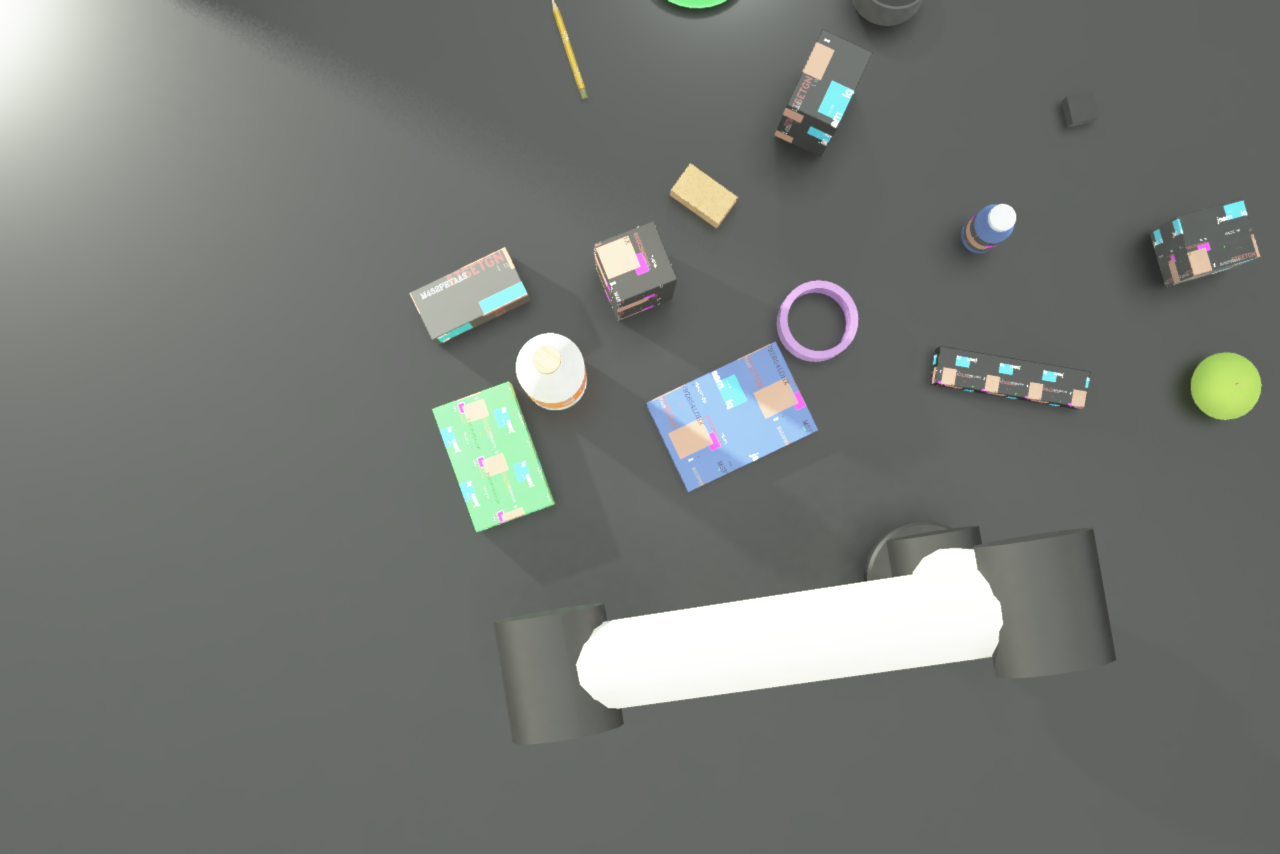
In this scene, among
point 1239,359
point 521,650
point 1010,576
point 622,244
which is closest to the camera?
point 1010,576

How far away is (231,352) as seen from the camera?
2.28 metres

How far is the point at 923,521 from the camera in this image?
224.7 centimetres

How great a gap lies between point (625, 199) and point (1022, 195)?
487mm

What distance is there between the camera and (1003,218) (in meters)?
2.15

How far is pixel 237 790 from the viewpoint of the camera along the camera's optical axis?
2254 millimetres

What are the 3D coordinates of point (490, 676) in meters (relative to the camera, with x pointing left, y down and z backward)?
(0.181, 0.301, -2.263)

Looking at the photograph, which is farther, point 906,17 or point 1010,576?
point 906,17

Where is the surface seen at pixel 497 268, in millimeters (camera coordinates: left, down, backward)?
(169, -187, -2216)

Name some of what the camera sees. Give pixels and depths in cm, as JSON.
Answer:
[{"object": "box", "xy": [703, 195], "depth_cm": 225.5}]

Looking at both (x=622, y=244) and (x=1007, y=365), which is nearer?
(x=622, y=244)

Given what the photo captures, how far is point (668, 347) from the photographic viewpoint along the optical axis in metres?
2.28

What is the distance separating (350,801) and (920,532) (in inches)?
29.82

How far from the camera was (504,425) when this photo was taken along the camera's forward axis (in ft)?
7.27

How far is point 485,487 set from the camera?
2.21m

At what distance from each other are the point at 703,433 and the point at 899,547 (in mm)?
291

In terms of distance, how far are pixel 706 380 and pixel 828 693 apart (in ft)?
1.33

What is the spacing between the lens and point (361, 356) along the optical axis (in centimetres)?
227.9
